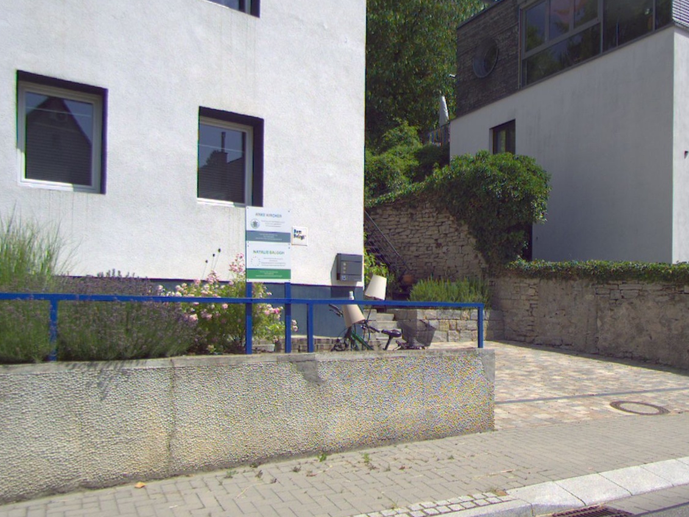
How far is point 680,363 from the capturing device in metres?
10.8

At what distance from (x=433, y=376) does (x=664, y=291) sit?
24.8 ft

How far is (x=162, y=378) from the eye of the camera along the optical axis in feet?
14.7

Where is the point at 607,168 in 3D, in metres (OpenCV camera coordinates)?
(6.72, -2.21, 14.95)

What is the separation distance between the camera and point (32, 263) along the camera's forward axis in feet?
15.8

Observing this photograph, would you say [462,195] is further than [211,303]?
Yes

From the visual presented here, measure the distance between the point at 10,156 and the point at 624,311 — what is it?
34.9 ft

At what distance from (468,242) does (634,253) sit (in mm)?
4036

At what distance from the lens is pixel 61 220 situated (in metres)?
6.76

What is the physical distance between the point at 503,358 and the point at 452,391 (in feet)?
16.0

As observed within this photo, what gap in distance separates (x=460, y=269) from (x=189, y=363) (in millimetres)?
10889

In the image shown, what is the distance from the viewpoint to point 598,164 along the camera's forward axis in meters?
15.3

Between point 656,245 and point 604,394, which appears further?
point 656,245

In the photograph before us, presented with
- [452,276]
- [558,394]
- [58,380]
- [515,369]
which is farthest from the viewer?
[452,276]

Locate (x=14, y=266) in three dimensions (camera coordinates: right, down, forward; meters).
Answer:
(-2.41, 0.06, 4.64)

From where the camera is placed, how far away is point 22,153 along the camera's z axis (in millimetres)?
6887

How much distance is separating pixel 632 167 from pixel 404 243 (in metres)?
6.00

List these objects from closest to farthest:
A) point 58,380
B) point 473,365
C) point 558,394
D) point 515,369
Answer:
point 58,380, point 473,365, point 558,394, point 515,369

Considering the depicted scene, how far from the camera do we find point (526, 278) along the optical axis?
1340 centimetres

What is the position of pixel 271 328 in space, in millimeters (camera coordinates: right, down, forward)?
(-683, 646, 5765)

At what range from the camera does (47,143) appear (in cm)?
3091

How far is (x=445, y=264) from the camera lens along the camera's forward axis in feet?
49.6

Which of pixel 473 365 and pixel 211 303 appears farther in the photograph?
pixel 473 365
